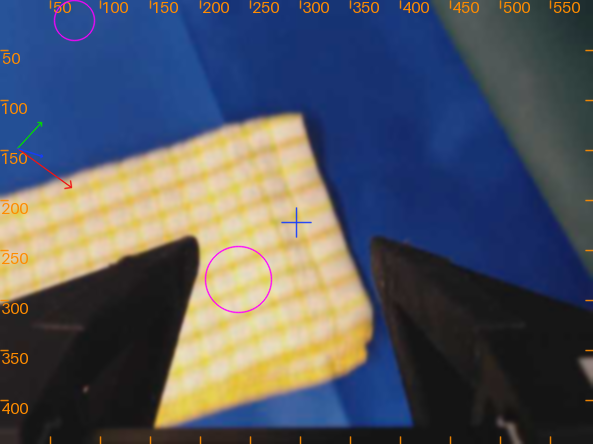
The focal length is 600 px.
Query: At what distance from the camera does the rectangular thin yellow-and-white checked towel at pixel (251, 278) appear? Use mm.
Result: 303 millimeters
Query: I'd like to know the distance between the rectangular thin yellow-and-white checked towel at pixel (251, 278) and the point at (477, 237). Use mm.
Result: 121 millimeters
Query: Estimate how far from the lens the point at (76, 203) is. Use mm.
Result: 314 millimeters
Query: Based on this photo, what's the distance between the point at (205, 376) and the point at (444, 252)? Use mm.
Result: 137 millimeters
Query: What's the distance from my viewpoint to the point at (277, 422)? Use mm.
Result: 285 millimeters
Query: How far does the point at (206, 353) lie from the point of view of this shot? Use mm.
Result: 291 millimeters
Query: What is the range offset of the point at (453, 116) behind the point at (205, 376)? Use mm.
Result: 54 millimeters
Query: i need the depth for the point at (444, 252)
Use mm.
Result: 315 millimeters
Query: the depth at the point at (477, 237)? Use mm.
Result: 318 millimeters
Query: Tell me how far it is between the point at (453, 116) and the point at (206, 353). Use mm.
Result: 189 millimeters
